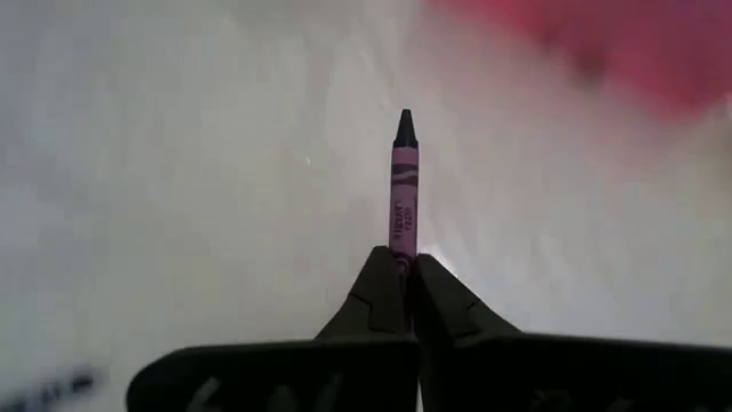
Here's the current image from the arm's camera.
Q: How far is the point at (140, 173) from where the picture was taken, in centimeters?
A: 17.8 cm
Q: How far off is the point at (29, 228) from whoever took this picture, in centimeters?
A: 16.8 cm
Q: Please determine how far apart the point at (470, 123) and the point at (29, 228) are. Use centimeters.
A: 21.5 cm
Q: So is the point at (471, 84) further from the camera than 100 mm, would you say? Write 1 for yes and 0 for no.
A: 1
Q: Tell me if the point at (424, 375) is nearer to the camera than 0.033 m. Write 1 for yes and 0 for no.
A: 0
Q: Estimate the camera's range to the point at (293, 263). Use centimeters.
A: 16.4 cm
